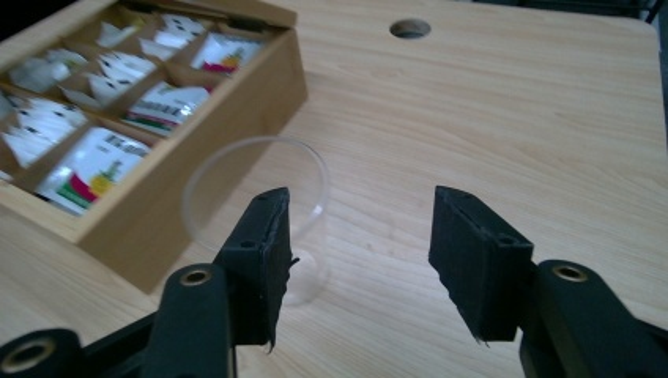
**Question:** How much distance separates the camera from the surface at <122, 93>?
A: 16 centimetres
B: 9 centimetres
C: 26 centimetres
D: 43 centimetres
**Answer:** C

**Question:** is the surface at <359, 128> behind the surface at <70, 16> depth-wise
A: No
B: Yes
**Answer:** A

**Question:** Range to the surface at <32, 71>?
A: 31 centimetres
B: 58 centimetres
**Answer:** A

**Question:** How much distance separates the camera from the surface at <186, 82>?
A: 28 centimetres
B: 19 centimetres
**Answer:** A

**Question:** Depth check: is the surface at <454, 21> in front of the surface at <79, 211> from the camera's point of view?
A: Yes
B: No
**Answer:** B

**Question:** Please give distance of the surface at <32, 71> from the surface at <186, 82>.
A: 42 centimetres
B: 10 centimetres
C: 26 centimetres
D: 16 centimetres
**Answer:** D

